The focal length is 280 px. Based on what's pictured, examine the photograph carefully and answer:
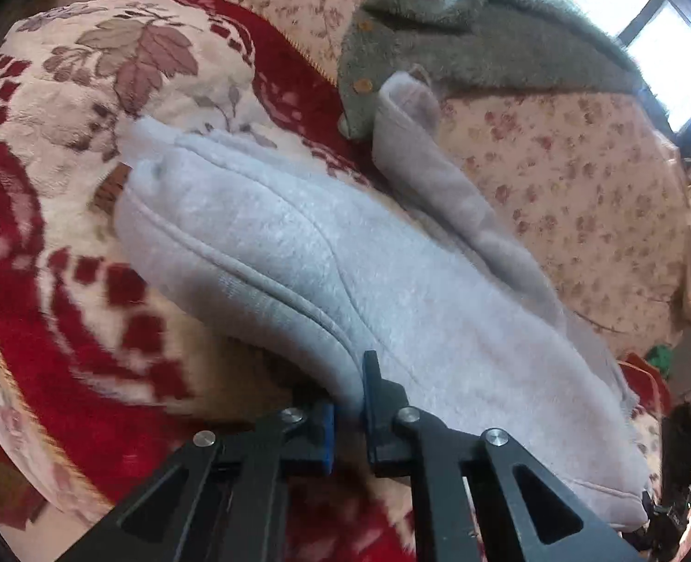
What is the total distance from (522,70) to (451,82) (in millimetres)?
141

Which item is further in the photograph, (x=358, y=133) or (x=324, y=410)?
(x=358, y=133)

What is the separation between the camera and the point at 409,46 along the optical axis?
311 mm

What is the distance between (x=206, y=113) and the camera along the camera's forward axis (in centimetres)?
24.1

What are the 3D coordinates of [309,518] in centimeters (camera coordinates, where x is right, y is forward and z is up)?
(-1.7, 9.5, -10.8)

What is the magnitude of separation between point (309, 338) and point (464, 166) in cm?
39.8

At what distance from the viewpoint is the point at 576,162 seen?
0.354 meters

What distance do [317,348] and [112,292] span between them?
114 millimetres

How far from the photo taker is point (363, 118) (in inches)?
13.80

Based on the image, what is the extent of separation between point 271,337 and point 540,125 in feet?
1.739

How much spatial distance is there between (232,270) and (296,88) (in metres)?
0.373

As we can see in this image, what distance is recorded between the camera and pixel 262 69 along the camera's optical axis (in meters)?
0.301

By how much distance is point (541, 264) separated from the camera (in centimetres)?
41.1

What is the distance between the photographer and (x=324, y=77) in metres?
0.348

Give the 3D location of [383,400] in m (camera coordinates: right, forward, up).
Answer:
(0.013, 0.090, -0.041)

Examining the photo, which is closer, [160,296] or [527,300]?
[160,296]

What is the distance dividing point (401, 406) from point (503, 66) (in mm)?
490

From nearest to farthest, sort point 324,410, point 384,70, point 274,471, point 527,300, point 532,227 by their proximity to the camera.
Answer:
point 274,471 < point 324,410 < point 527,300 < point 384,70 < point 532,227

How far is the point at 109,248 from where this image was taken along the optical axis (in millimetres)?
121

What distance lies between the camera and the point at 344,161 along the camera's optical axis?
13.76 inches

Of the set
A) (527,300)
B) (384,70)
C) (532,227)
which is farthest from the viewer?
(532,227)

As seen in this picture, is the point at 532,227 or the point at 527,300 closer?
the point at 527,300

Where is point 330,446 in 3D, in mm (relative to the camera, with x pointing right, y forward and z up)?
(-4, 70, -46)
